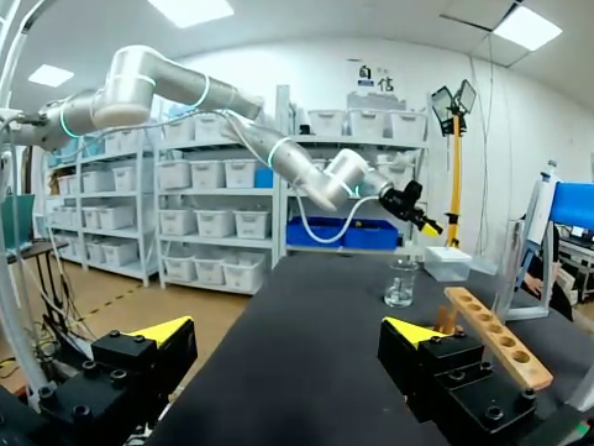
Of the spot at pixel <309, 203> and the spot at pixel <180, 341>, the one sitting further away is the spot at pixel <309, 203>.
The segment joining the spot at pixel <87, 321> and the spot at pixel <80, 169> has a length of 2.00 metres.
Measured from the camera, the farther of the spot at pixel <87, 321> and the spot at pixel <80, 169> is the spot at pixel <80, 169>.
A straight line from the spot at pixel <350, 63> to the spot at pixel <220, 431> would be 2.83 metres long.
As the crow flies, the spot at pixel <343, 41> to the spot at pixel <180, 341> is 2.95 metres.
